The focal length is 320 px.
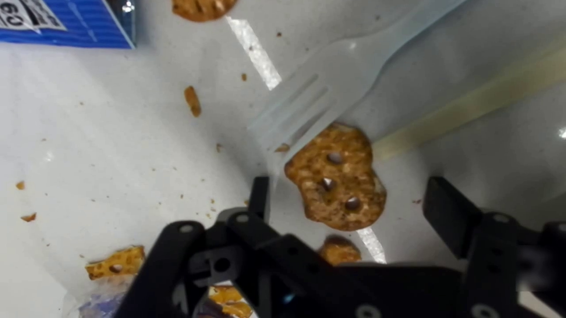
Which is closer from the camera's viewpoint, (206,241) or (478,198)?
(206,241)

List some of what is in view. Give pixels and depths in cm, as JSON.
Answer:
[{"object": "bench", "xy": [128, 133], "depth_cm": 15.6}, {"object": "pretzel", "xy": [342, 175], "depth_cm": 15.6}]

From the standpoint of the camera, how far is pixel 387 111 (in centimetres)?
14.6

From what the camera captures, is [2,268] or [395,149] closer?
[395,149]

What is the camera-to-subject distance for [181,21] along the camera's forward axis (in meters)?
0.135

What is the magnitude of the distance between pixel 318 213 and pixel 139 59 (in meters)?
0.110

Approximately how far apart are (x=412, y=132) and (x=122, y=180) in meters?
0.145

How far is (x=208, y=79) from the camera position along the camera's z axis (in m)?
0.144

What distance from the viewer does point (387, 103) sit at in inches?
5.68

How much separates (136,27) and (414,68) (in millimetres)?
118

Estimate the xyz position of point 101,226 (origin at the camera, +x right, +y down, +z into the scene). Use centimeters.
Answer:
(-10.2, 3.7, 17.9)

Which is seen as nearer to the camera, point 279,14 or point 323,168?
point 279,14

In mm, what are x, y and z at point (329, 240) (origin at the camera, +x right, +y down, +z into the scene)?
(23, 43, 175)

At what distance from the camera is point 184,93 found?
147 millimetres

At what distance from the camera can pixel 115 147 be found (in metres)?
0.159

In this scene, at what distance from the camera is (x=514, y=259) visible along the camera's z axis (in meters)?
0.089

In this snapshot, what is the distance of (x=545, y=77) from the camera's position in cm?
13.5

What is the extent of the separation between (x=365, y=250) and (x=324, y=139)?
2.71 inches
